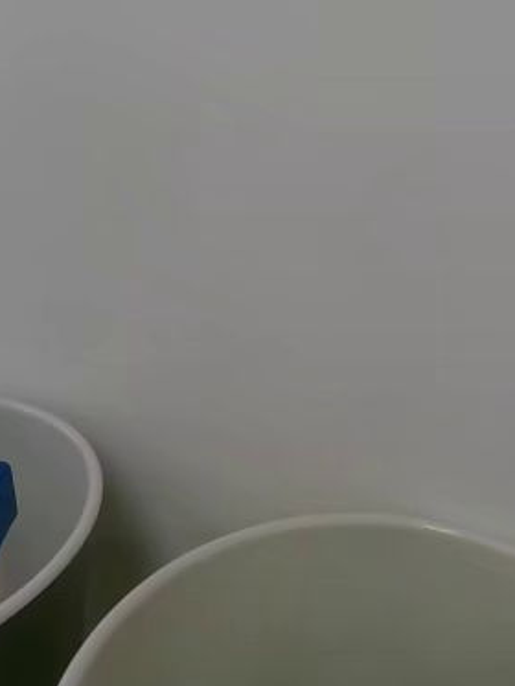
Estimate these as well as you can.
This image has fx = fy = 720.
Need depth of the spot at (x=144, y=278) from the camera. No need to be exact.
approximately 34 cm
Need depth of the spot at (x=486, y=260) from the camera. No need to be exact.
approximately 27 cm
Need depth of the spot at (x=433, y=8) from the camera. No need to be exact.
approximately 26 cm
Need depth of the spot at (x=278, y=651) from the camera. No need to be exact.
approximately 30 cm
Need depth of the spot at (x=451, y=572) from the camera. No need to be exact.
approximately 30 cm
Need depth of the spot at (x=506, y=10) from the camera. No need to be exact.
approximately 25 cm
